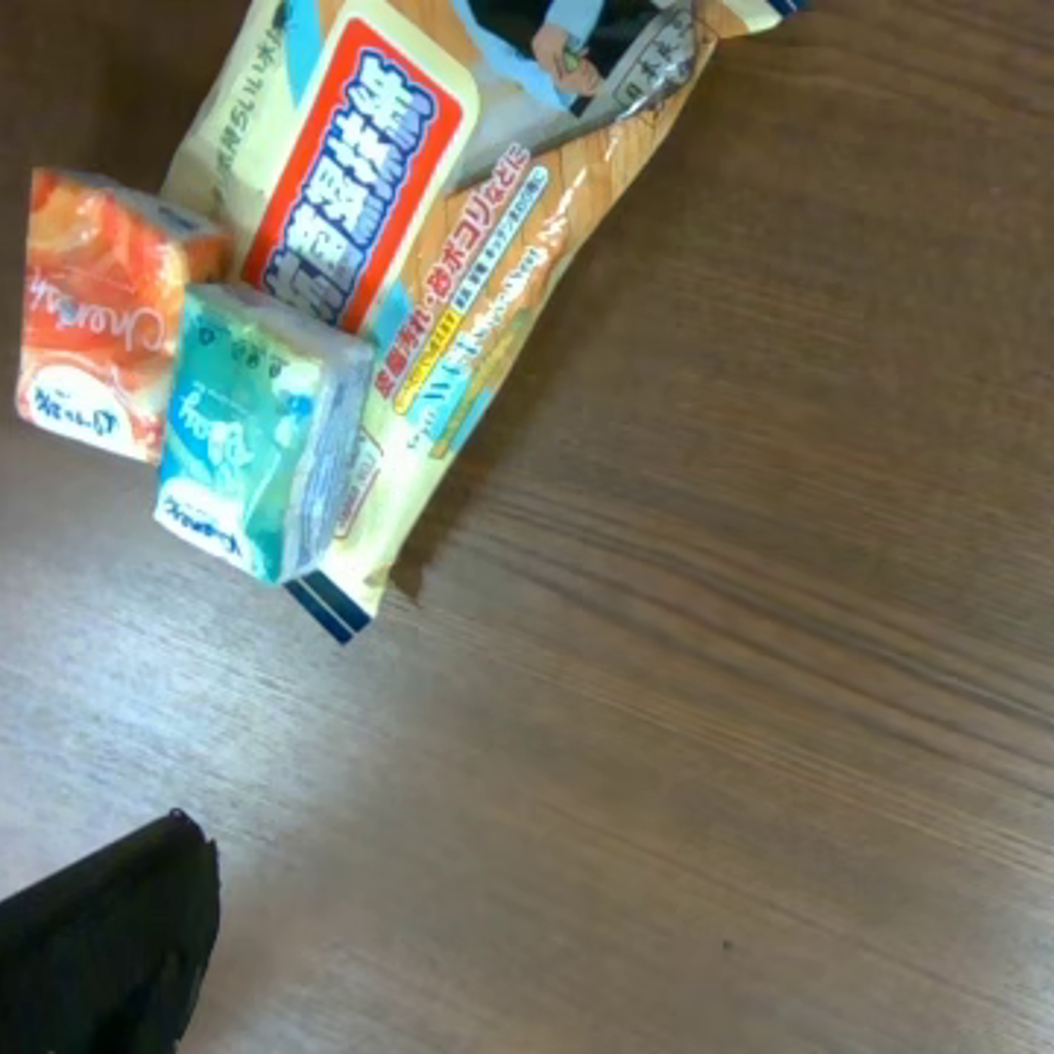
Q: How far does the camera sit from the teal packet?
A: The teal packet sits about 25.0cm away.
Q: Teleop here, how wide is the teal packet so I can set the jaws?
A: I'd say 5.1cm.
